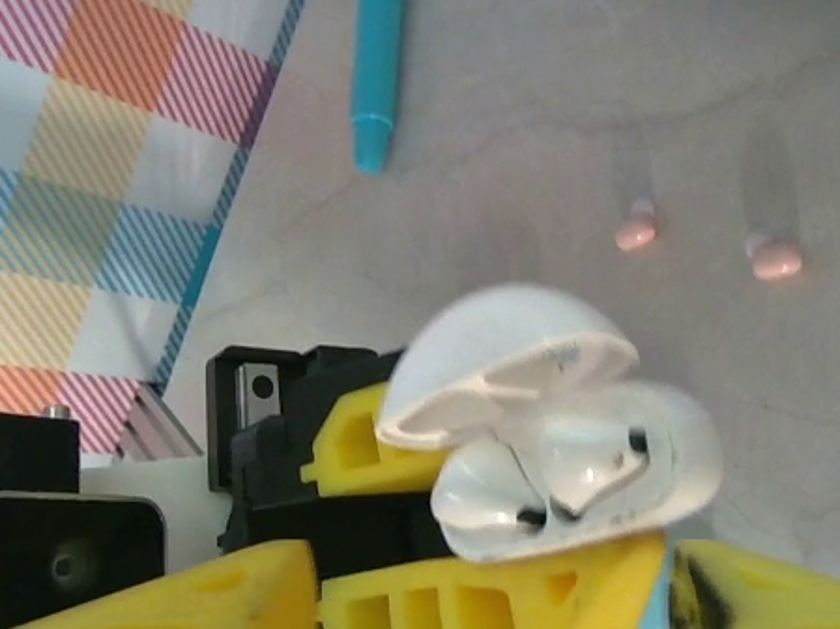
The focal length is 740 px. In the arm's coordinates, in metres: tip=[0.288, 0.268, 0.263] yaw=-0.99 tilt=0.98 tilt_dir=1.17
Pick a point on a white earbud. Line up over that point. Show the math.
White earbud: pixel (483, 491)
Spot straight below the gripper: (625, 568)
Offset right in the image ≈ -0.014 m
Offset up in the image ≈ 0.012 m
Image right, in the arm's axes = (cos(yaw), sin(yaw)) = (cos(-0.99), sin(-0.99)) = (0.549, -0.836)
Image up, in the arm's axes = (-sin(yaw), cos(yaw)) = (0.836, 0.549)
Move = offset right × image right + offset up × image up = -0.014 × (0.549, -0.836) + 0.012 × (0.836, 0.549) = (0.002, 0.018) m
Goal = tip + move = (0.288, 0.268) + (0.002, 0.018) = (0.290, 0.286) m
Length of the move = √(0.002² + 0.018²) = 0.018 m
Already lined up (within 0.02 m)? 0.018 < 0.02, so yes
